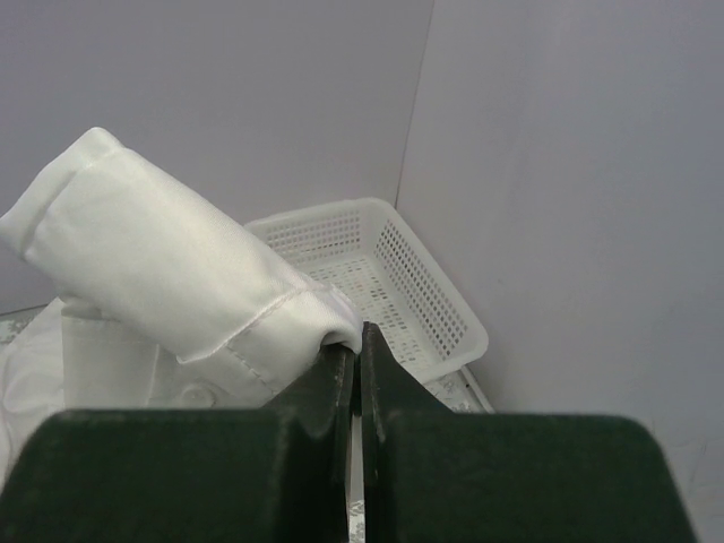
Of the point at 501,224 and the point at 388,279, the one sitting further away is the point at 388,279.
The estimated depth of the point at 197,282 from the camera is 11 cm.
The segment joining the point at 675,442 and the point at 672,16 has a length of 36 cm.
